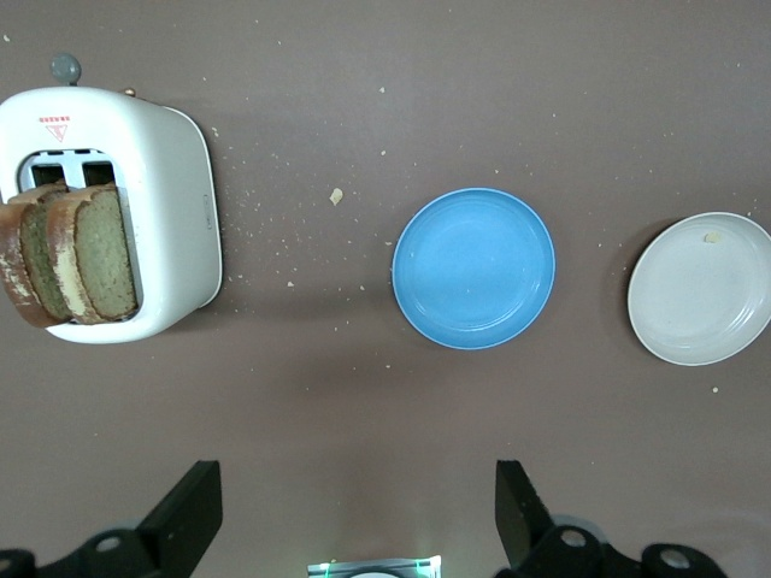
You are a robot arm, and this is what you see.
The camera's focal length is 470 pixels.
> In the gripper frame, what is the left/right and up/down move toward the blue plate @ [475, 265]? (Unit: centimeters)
Right: 12 centimetres / up: 6 centimetres.
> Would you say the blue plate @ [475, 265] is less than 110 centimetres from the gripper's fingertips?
Yes.
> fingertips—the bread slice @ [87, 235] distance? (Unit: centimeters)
31 centimetres.
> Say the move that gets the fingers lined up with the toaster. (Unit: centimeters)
Left: 25 centimetres / up: 17 centimetres.
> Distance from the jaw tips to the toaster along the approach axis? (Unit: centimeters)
23 centimetres.
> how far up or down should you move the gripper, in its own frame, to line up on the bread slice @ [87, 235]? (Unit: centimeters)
Up: 9 centimetres.
